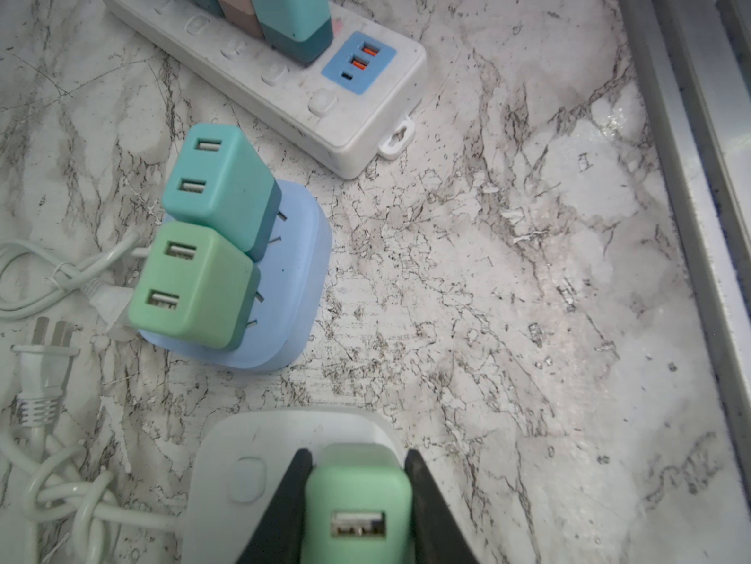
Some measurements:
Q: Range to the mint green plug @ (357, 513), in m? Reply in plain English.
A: From where the picture was taken, the mint green plug @ (357, 513) is about 0.072 m away.
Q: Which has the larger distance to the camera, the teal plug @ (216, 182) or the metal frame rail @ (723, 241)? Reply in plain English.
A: Of the teal plug @ (216, 182) and the metal frame rail @ (723, 241), the one with the larger depth is the metal frame rail.
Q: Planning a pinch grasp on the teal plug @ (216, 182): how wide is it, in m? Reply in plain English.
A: The teal plug @ (216, 182) is roughly 0.047 m across.
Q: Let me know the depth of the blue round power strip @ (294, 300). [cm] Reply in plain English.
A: Looking through the camera, the blue round power strip @ (294, 300) is about 15.2 cm away.
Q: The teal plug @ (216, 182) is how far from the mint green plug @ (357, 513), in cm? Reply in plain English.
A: Straight-line distance, the mint green plug @ (357, 513) to the teal plug @ (216, 182): 11.1 cm.
